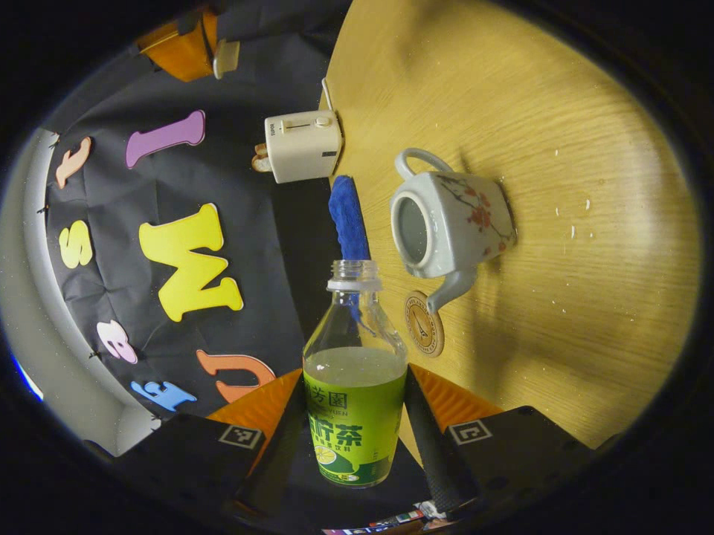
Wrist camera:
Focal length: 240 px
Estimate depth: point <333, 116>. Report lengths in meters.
Roughly 0.378 m from the viewpoint.
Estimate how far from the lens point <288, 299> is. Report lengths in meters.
Estimated at 0.611 m.
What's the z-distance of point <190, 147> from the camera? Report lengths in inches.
17.7 in or so.
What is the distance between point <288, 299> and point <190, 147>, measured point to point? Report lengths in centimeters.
Looks like 57.9 cm.
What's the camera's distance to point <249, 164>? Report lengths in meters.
It's 0.527 m away.
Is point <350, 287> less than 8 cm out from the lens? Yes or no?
No
